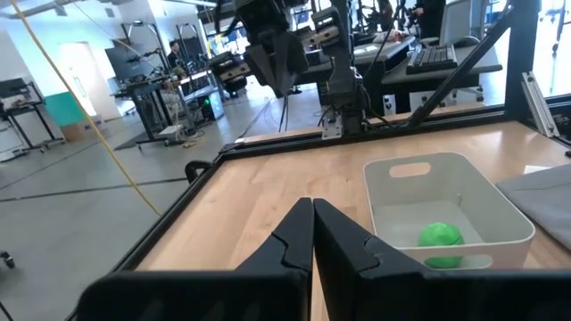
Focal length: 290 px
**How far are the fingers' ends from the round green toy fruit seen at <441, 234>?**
My estimate: 0.264 meters.

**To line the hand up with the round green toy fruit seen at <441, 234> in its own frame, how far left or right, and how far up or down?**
The gripper should go 0.157 meters to the right and 0.125 meters down.

